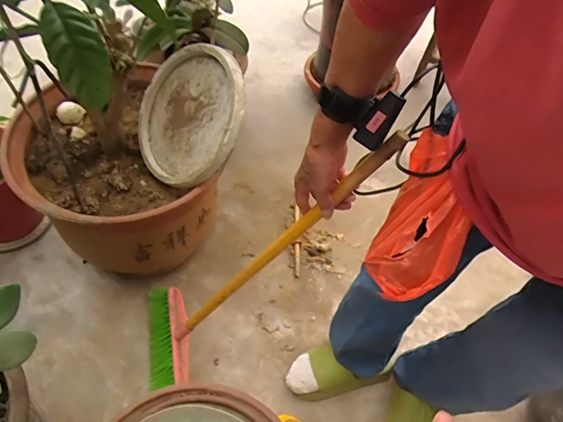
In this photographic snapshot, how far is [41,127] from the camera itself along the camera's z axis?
899 mm

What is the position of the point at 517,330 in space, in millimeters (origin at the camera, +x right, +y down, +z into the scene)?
(291, 148, 540)

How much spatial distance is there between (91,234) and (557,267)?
2.353ft

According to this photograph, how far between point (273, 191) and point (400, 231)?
822mm

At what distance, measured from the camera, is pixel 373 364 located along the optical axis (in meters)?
0.905

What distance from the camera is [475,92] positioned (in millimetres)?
295

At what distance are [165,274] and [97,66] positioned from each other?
67.3 centimetres

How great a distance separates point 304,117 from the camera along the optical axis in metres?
1.523

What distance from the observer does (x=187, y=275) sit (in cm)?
107.5

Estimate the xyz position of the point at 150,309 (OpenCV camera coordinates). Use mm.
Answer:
(-319, 238, 983)

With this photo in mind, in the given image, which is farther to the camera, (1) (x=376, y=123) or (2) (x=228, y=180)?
(2) (x=228, y=180)

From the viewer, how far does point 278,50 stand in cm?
168.3

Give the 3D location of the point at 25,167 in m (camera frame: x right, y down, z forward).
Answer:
(-0.544, -0.092, 0.839)

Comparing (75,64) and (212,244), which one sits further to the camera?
(212,244)

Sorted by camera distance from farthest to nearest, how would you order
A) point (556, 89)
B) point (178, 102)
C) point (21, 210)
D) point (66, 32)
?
point (21, 210) > point (178, 102) > point (66, 32) > point (556, 89)

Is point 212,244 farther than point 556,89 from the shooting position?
Yes

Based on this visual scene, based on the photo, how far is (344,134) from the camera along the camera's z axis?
530 millimetres

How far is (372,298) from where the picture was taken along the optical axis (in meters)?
0.737

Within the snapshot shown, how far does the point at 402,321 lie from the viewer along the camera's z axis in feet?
2.544

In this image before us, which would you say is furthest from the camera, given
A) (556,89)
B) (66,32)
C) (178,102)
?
(178,102)

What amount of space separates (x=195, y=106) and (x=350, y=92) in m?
0.436

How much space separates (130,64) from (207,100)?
0.522 ft

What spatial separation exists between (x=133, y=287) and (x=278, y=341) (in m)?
0.393
